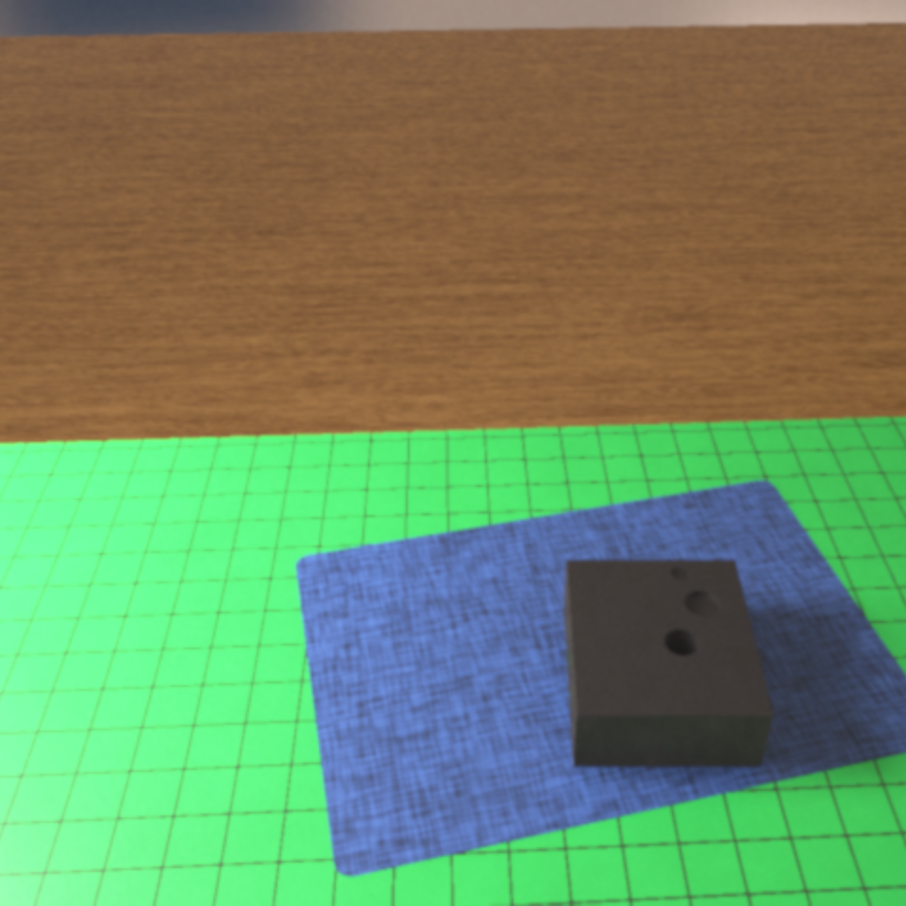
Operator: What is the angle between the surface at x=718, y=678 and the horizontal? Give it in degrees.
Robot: 0
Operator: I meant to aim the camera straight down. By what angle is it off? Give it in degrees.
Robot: 52
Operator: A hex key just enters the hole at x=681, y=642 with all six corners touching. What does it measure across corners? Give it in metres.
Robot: 0.023
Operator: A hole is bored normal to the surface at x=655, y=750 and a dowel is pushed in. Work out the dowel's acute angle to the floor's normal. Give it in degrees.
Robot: 90
